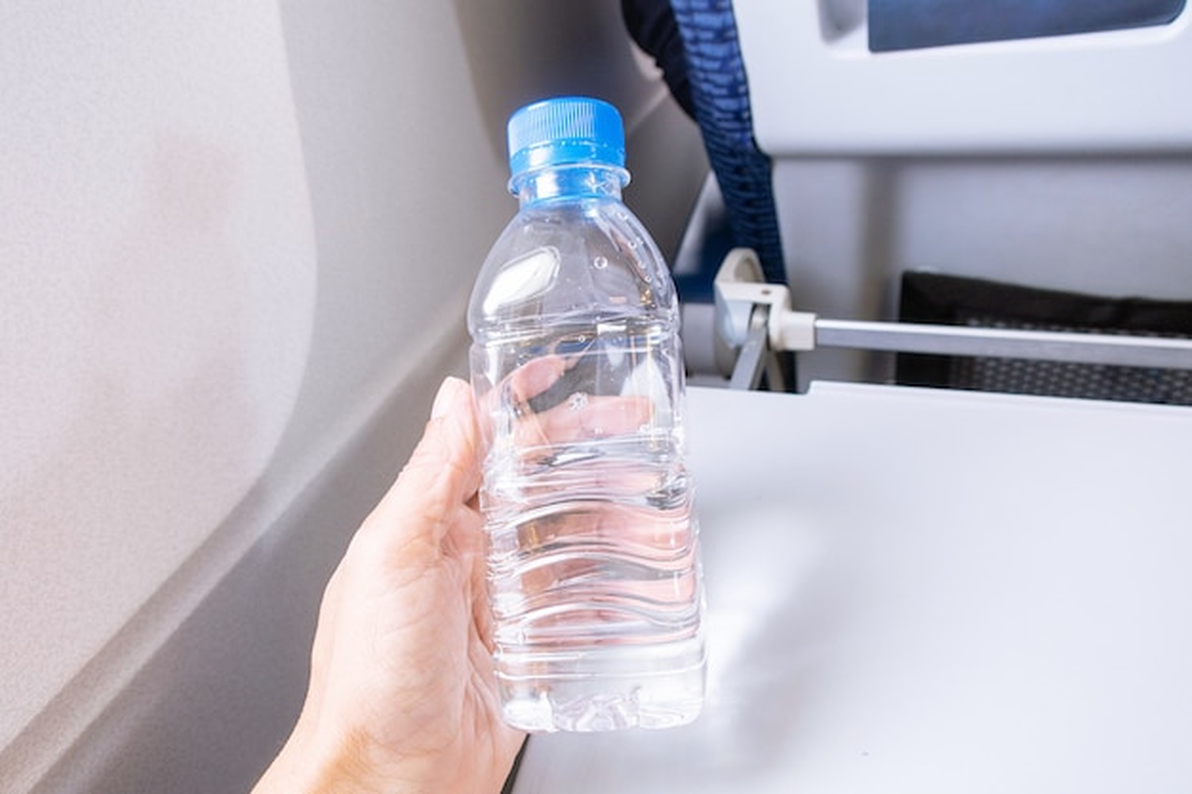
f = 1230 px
depth margin the surface at (602, 246) over the blue bottle cap near (566, 134) - 6.9 cm
camera-to-plastic water bottle near (583, 440) distance - 37.8 cm
the surface at (905, 534) depth estimate - 35.0 cm
farthest of the surface at (741, 459) and the surface at (122, 484) - the surface at (741, 459)
